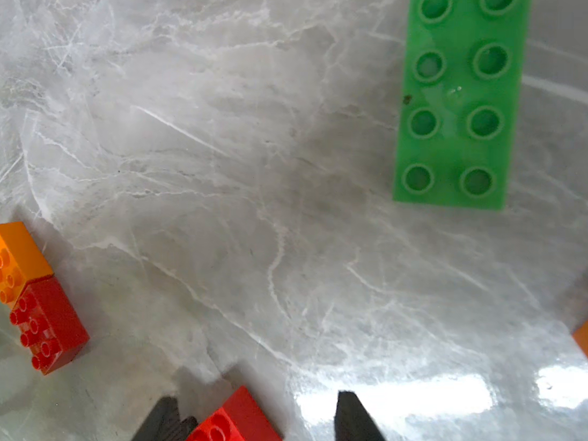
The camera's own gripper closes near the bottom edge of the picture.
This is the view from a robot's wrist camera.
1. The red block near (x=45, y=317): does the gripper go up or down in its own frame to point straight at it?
Down
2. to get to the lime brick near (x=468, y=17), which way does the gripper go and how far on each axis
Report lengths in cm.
Right by 6.4 cm; up by 8.8 cm; forward by 5.7 cm
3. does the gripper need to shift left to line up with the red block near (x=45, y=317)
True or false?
True
